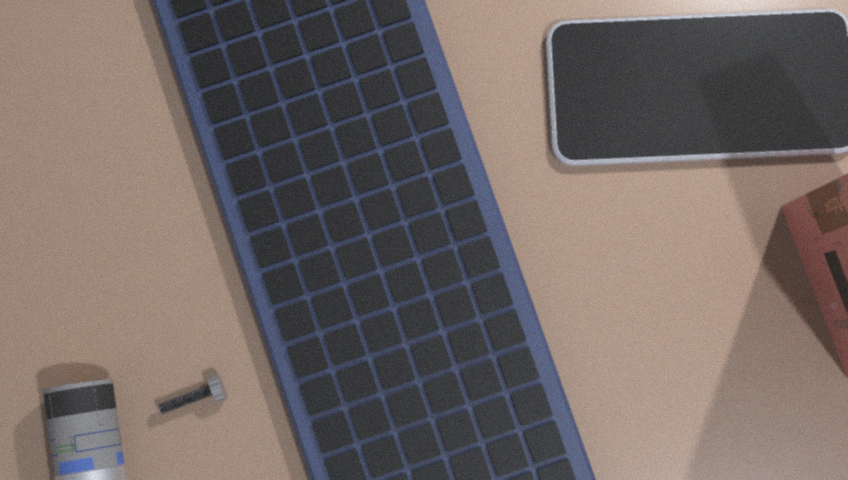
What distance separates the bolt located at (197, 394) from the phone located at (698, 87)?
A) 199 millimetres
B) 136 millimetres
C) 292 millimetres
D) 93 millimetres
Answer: C
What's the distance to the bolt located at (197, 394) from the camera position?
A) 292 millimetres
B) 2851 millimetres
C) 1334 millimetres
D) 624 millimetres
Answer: D
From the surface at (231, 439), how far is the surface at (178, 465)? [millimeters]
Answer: 29 millimetres.
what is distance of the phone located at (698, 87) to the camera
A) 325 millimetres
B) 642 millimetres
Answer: B
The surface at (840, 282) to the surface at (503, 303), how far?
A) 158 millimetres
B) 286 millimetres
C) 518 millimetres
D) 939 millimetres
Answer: A
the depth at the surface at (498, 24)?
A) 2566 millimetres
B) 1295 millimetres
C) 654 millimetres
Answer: C
